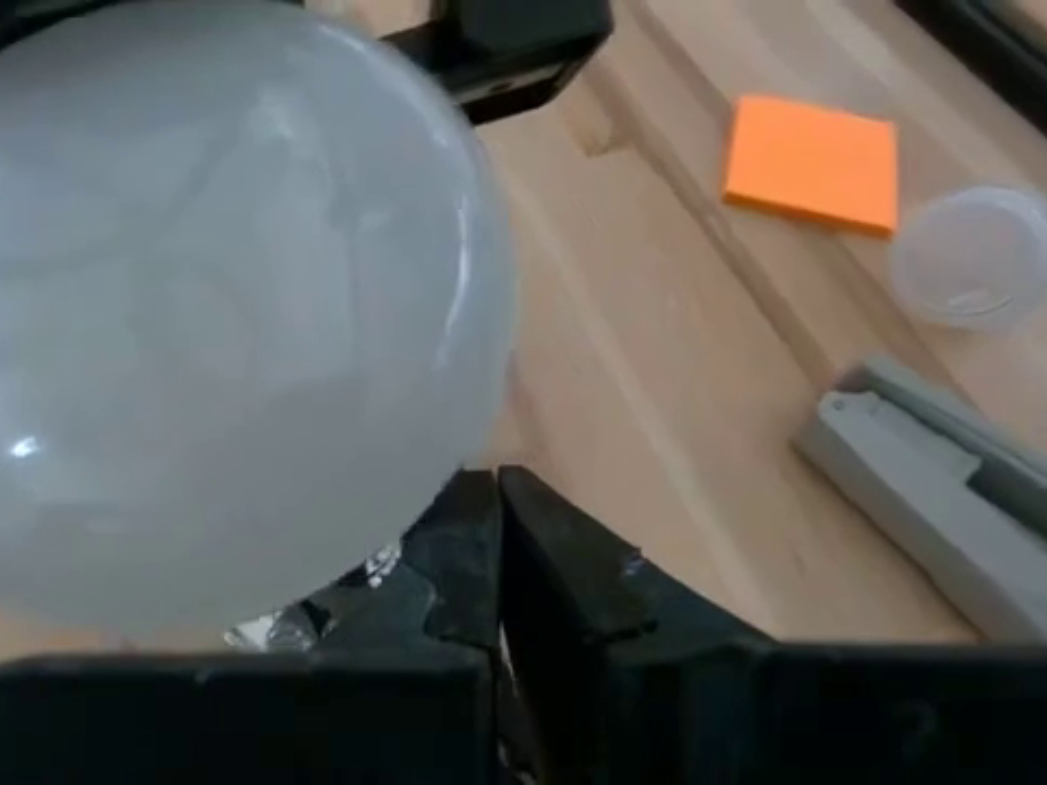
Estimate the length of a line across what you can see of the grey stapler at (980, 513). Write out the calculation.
Actual size ≈ 5.1 cm
Edges: (936, 583), (1022, 449)
Apparent size = sqrt((1022 - 936)^2 + (583 - 449)^2) = 159 px
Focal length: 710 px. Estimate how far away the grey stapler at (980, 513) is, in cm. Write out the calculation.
Distance = focal length * actual size / apparent size = 710 * 5.1 / 159 = 22.8 cm
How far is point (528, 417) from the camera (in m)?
0.27
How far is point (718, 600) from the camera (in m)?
0.24
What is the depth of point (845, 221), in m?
0.32
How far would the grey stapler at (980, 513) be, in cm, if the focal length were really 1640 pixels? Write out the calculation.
Distance = focal length * actual size / apparent size = 1640 * 5.1 / 159 = 52.6 cm
